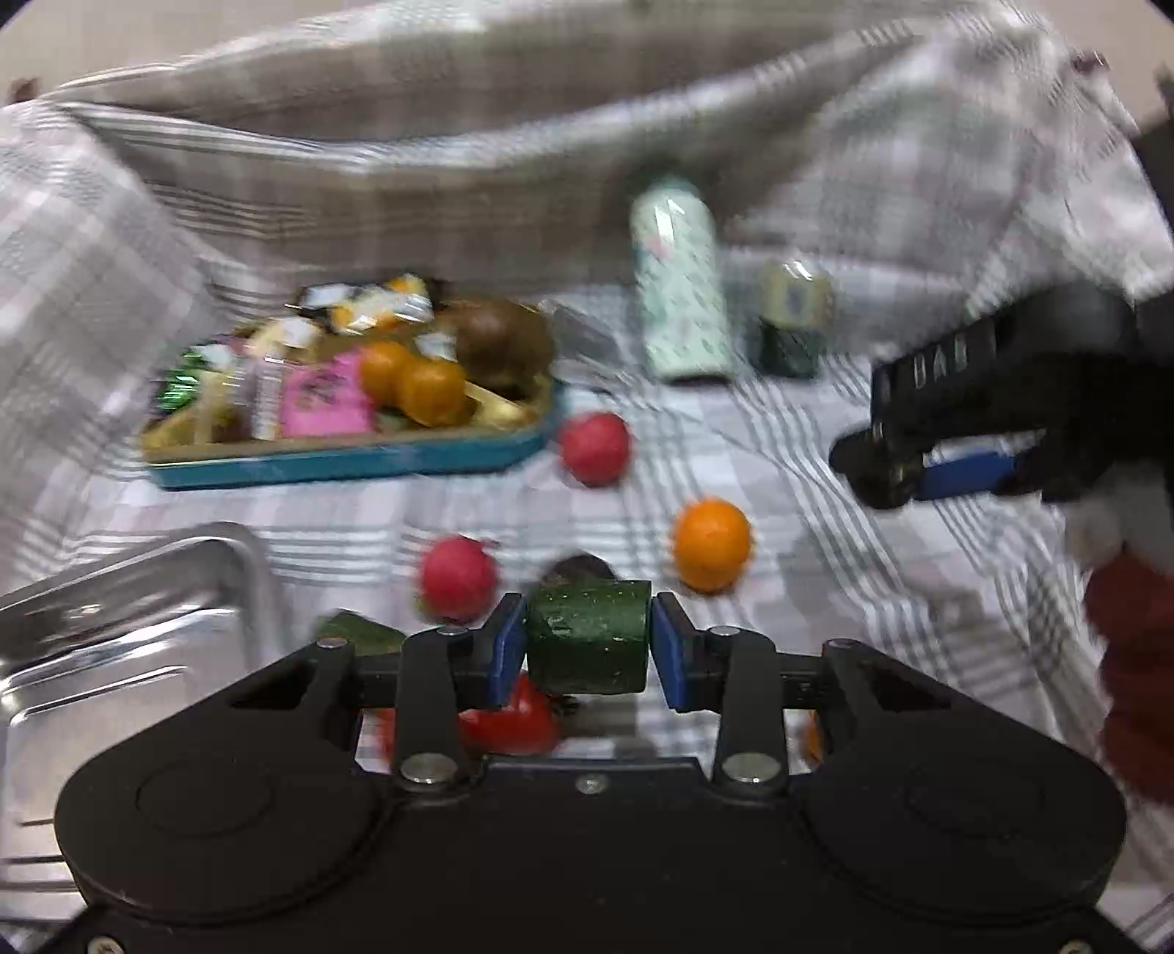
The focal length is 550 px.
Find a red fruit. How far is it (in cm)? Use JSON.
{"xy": [596, 442], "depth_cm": 29.0}
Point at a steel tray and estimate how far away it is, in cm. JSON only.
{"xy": [210, 624], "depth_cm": 20.9}
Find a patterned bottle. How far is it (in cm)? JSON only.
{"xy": [679, 282], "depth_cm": 37.7}
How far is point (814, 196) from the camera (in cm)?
38.3
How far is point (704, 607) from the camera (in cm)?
24.0
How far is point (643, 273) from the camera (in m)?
0.394
